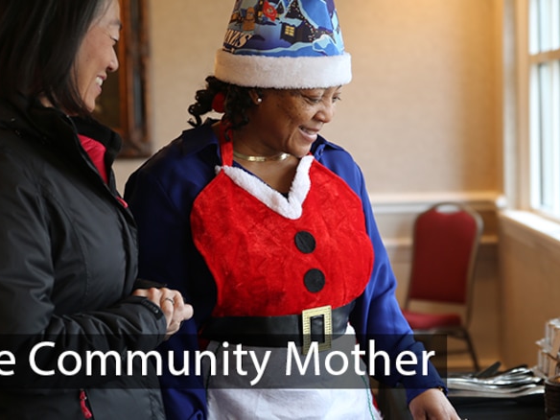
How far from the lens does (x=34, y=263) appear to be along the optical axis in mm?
1206

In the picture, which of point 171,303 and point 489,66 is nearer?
point 171,303

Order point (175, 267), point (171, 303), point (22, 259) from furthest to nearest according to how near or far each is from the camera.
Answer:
point (175, 267) > point (171, 303) > point (22, 259)

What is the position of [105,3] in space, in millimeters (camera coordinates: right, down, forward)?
(-264, -311, 1382)

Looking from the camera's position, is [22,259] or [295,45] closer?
[22,259]

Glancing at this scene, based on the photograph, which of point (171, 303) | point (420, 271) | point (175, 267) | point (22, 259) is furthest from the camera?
point (420, 271)

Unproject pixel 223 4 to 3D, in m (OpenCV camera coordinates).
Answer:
(-0.31, -1.15, 5.13)

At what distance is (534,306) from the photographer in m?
4.45

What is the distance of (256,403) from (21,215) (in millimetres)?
705

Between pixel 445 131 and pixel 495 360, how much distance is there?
136 cm

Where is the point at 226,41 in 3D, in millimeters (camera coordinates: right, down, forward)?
(-110, -347, 1885)

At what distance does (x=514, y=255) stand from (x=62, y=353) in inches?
152

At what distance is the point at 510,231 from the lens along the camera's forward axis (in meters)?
4.81

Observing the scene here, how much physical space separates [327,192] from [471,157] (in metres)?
3.53

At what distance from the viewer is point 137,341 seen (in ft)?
4.36

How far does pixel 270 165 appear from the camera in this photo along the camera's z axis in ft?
6.14

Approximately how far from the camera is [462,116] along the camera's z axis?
5.20 meters

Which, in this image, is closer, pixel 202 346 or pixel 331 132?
pixel 202 346

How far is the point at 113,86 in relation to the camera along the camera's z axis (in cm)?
519

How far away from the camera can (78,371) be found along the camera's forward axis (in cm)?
128

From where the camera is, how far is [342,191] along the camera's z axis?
189 centimetres

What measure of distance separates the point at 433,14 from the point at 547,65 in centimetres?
89

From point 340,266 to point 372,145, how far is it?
3.51 metres
